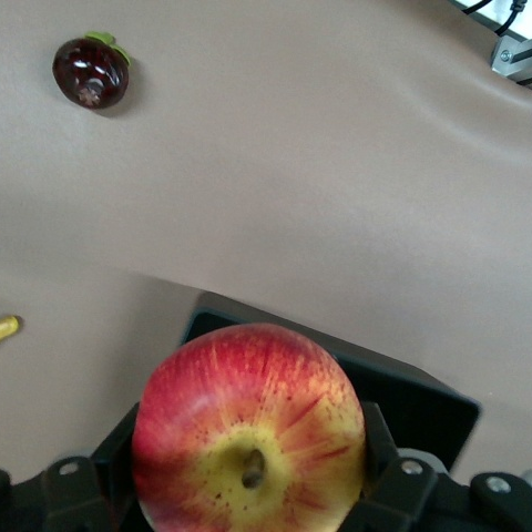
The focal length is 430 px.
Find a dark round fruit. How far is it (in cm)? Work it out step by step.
Position in the image: (90, 71)
Endpoints: (75, 102), (104, 44)
Span in the image = √((104 - 75)² + (102 - 44)²) = 65 px
True span ≈ 5.6 cm
Depth = focal length · true span / span in the image = 430 · 5.6 / 65 = 37.0 cm
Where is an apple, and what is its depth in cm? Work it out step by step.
Position in the image: (249, 431)
Endpoints: (135, 427), (364, 427)
Span in the image = 364 - 135 = 229 px
True span ≈ 6.6 cm
Depth = focal length · true span / span in the image = 430 · 6.6 / 229 = 12.4 cm
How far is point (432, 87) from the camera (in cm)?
47.1
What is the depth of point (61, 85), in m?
0.375
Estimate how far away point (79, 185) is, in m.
0.429
